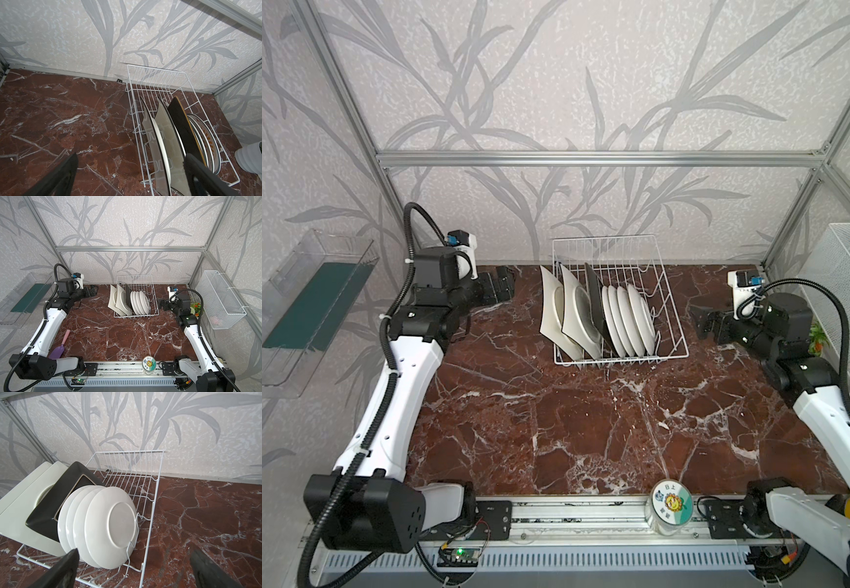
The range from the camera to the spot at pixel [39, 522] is 24 centimetres.
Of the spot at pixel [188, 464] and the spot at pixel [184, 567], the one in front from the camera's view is the spot at pixel [184, 567].
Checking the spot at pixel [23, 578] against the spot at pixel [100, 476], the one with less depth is the spot at pixel [23, 578].
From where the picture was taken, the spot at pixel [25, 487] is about 30 centimetres away.
